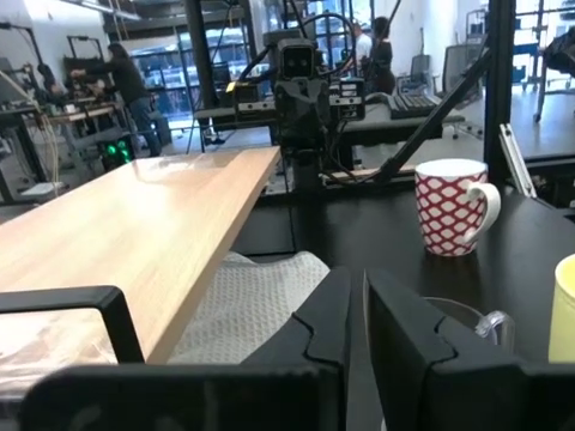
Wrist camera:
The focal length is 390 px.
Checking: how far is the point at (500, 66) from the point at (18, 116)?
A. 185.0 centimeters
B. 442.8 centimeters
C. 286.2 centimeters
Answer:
B
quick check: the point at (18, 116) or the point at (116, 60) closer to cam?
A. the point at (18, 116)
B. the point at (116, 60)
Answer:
A
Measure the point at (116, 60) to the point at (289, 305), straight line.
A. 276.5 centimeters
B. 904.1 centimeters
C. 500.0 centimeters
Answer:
C
